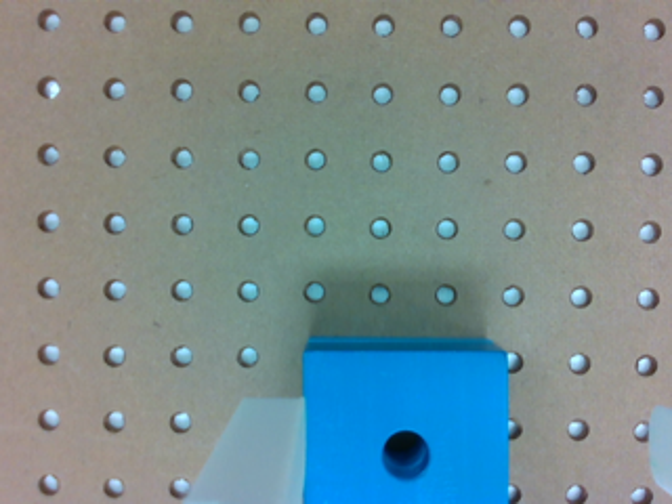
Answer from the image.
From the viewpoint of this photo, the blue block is 0.211 metres away.
